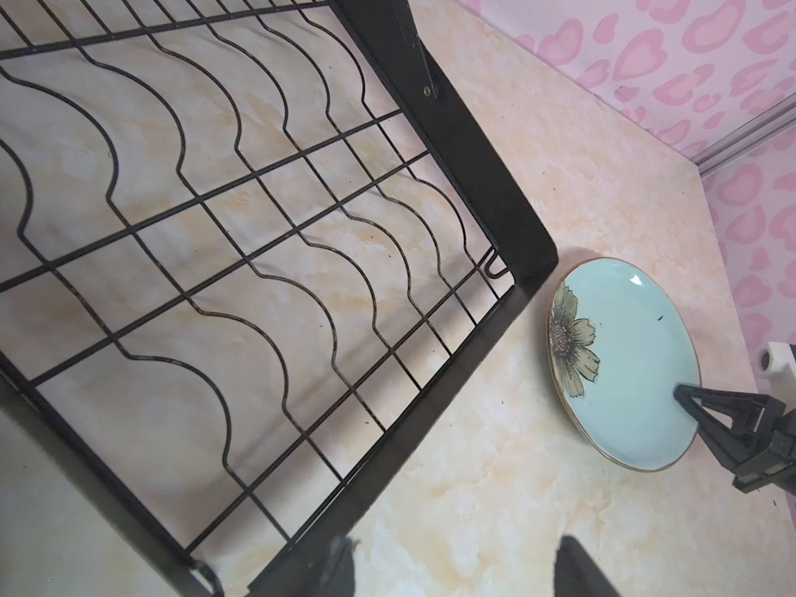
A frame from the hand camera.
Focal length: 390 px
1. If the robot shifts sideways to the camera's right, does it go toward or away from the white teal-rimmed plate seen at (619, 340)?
toward
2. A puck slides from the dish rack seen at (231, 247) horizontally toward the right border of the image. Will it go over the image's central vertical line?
yes
